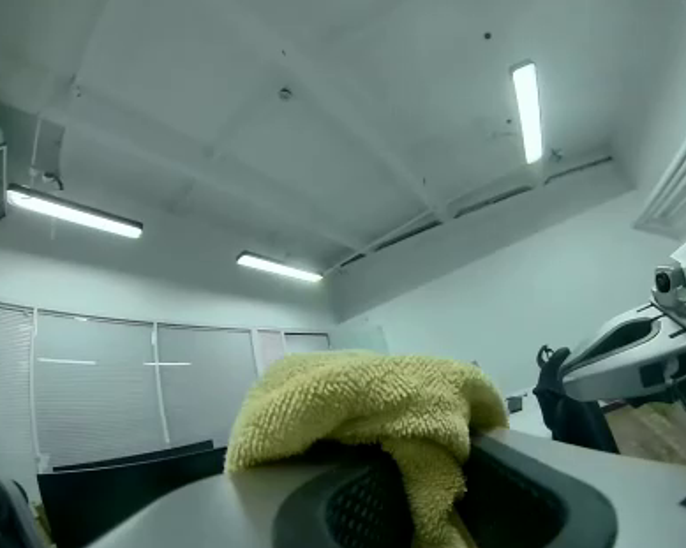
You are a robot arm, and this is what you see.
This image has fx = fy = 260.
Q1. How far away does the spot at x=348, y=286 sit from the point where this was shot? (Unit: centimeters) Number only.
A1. 494.0

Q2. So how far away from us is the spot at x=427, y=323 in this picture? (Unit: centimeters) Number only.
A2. 377.7

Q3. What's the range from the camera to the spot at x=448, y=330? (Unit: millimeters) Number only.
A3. 3539

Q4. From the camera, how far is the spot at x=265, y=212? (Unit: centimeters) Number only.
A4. 356.3

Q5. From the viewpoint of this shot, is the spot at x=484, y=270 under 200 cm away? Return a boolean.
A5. false

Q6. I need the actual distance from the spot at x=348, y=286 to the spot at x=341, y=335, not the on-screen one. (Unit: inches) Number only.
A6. 36.2

